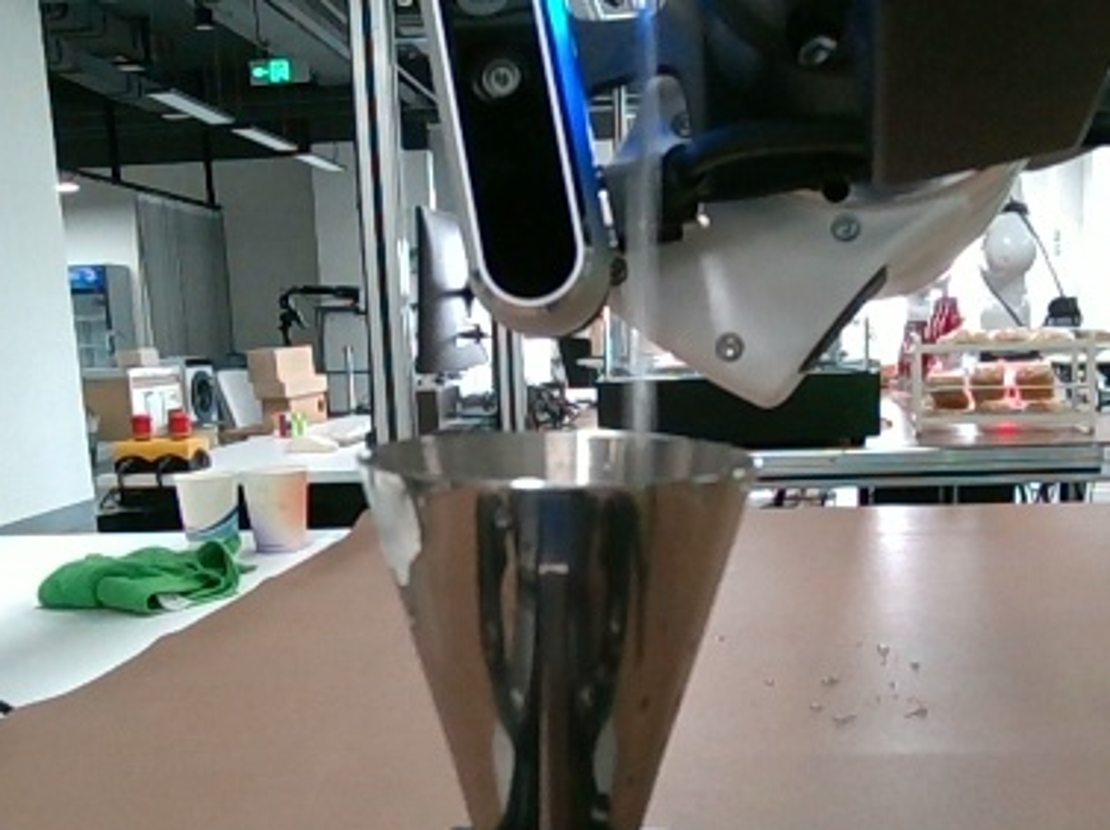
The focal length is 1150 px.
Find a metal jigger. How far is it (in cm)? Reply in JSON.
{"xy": [557, 554], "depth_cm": 11.7}
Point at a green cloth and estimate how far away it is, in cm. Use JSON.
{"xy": [145, 581], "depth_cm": 98.8}
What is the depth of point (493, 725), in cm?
12.6
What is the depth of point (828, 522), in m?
1.216
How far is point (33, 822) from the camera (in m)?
0.517
